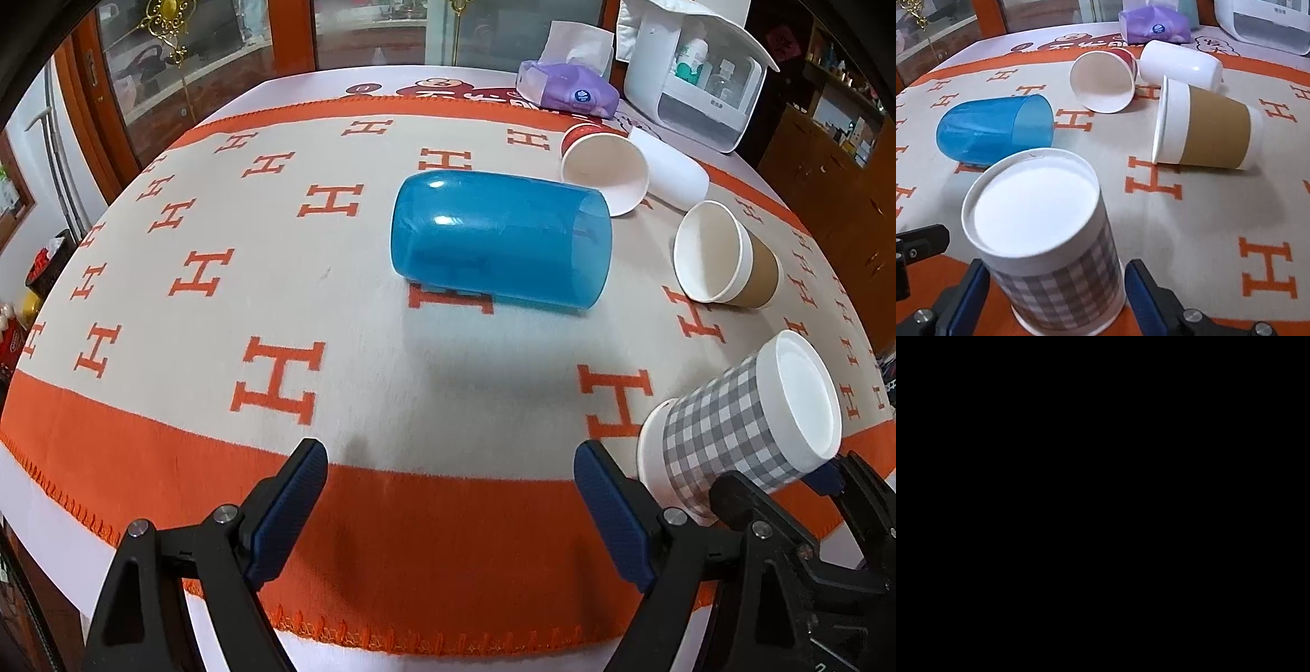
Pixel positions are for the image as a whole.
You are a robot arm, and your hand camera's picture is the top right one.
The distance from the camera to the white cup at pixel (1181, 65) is 0.282 m.
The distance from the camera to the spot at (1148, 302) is 0.089 m.
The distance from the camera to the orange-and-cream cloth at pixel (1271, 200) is 0.185 m.
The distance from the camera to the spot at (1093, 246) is 0.089 m.
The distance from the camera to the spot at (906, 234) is 0.112 m.
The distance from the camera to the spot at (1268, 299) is 0.128 m.
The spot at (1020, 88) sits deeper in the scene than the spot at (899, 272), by 0.296 m.
